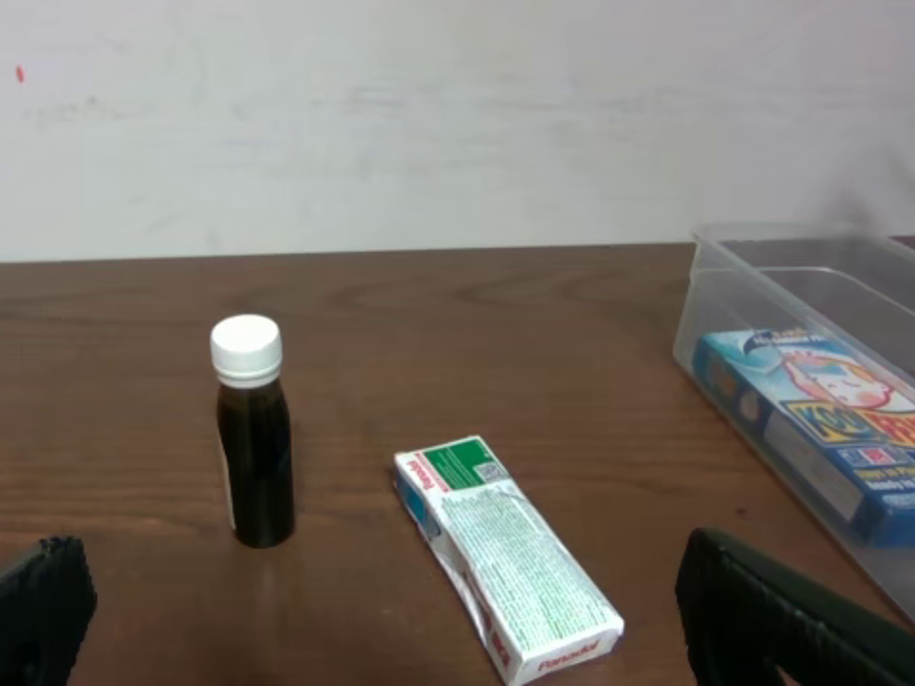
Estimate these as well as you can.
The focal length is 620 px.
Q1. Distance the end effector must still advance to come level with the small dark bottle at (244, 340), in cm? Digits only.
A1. 16.1

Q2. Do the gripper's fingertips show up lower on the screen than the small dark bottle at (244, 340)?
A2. yes

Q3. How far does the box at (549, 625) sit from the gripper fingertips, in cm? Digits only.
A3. 17.9

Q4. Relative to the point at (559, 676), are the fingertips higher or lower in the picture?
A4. higher

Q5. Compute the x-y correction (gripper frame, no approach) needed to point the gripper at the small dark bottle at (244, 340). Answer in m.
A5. 0.052 left, 0.040 down

